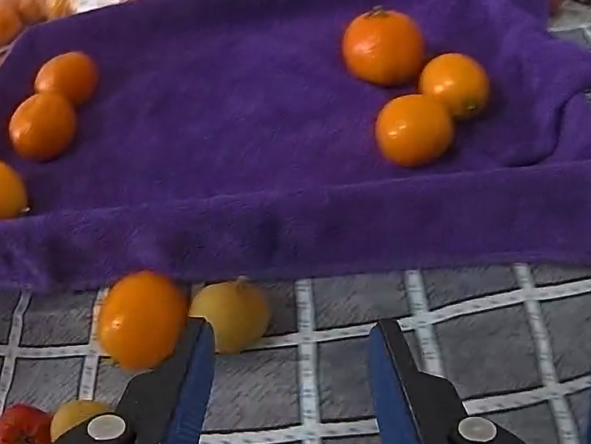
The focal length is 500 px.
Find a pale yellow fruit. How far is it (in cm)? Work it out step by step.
Location: (232, 315)
Endpoints: (212, 284), (256, 343)
Apparent size = sqrt((256 - 212)**2 + (343 - 284)**2) = 74 px
Real size ~ 2.6 cm
Depth = focal length * real size / apparent size = 500 * 2.6 / 74 = 17.6 cm
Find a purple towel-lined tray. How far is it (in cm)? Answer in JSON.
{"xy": [246, 229], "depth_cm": 18.1}
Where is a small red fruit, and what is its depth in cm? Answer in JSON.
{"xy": [22, 429], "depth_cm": 14.4}
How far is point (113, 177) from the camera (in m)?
0.246
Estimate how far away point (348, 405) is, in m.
0.157
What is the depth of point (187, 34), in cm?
32.7
